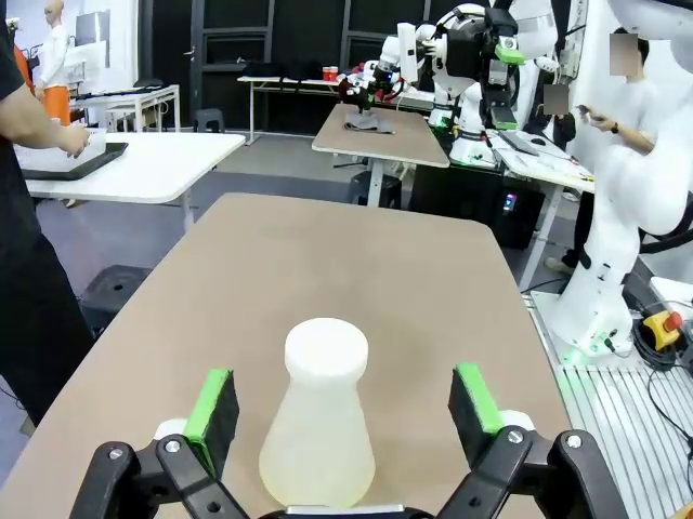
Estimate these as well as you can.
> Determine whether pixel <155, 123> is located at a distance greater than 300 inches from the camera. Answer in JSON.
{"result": false}
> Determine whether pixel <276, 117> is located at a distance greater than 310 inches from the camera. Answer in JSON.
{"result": false}
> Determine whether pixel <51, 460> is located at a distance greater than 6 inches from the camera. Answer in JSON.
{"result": true}
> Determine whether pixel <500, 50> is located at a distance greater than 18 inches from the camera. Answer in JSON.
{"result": false}
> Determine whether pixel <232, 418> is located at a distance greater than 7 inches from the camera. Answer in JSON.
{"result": false}
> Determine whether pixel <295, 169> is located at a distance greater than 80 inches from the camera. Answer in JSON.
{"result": true}
